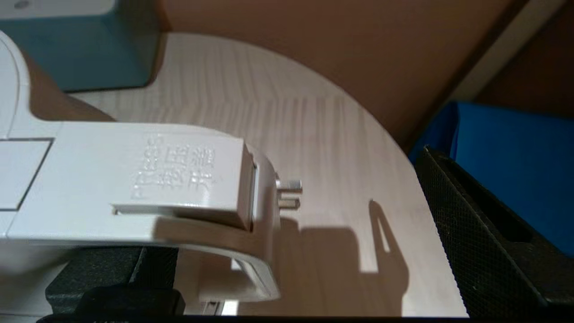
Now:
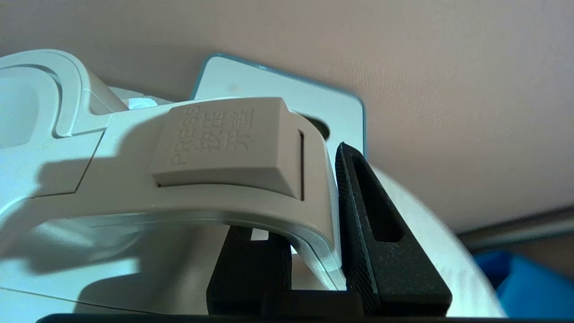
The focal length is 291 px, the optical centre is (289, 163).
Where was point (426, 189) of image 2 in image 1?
[323, 53]
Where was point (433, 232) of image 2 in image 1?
[287, 66]
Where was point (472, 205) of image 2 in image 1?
[395, 62]
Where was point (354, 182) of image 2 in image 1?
on the gripper
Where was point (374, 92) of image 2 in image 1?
out of view
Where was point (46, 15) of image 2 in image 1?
out of view
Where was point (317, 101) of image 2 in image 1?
out of view
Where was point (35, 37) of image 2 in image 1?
out of view
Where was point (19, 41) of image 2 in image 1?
out of view
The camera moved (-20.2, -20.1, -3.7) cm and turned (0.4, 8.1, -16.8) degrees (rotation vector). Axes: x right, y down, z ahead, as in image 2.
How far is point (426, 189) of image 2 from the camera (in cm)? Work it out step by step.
Same point in image 1: (323, 53)
Lens distortion: small
With the camera's turn undone = (323, 53) rotated by (-0.4, -8.1, 16.8) degrees = (312, 65)
Parallax in y = 65 - 189 = -124 px
Pixels from centre = 65 - 163 = -98 px
Depth = (focal length * move down - pixels from centre * move ahead) / parallax = (291 * (-20.1) - (-98) * (-3.7)) / (-124) = (-5849.1 - 362.6) / (-124) = -6211.7 / (-124) = 50.1 cm
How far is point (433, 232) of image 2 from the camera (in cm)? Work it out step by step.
Same point in image 1: (287, 66)
Lens distortion: small
With the camera's turn undone = (287, 66) rotated by (-0.4, -8.1, 16.8) degrees = (274, 65)
Parallax in y = 65 - 232 = -167 px
Pixels from centre = 65 - 163 = -98 px
Depth = (focal length * move down - pixels from centre * move ahead) / parallax = (291 * (-20.1) - (-98) * (-3.7)) / (-167) = (-5849.1 - 362.6) / (-167) = -6211.7 / (-167) = 37.2 cm
